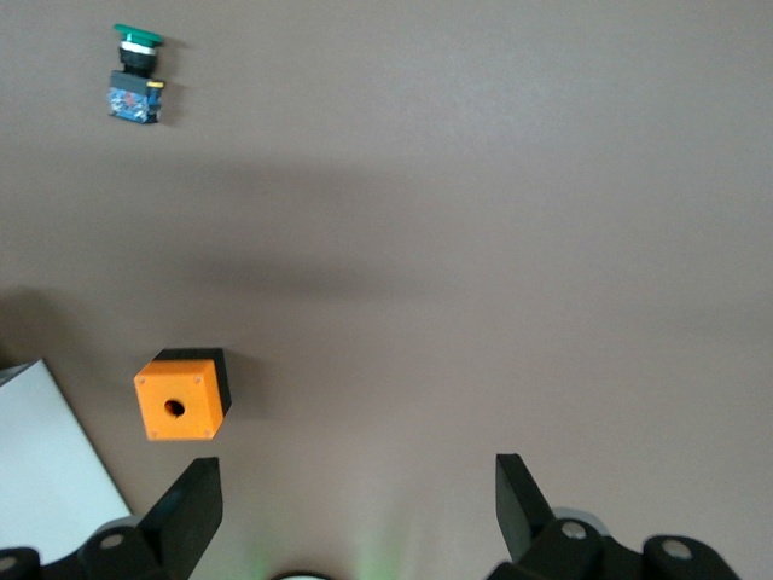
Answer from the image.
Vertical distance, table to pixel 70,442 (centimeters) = 2.9
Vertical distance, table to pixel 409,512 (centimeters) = 0.0
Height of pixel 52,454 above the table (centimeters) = 5.8
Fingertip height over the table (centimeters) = 34.5
